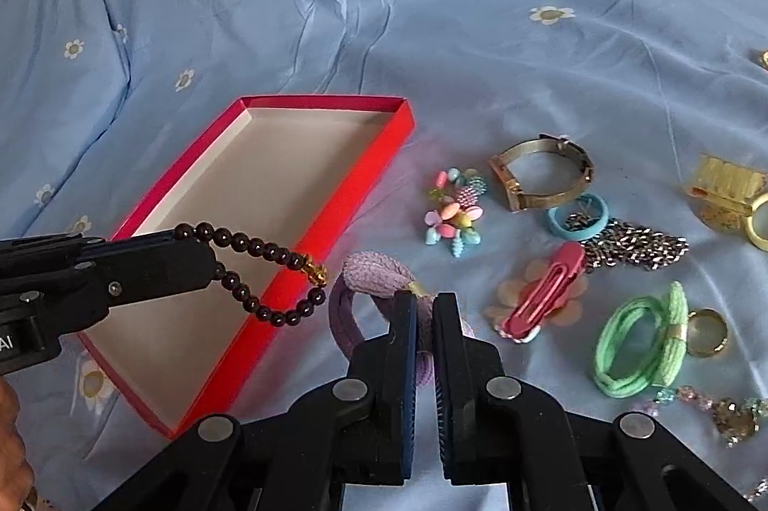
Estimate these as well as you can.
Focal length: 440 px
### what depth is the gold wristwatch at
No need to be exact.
10 inches.

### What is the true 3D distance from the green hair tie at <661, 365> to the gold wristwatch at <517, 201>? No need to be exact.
5 inches.

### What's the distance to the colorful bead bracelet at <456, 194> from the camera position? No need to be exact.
10 inches.

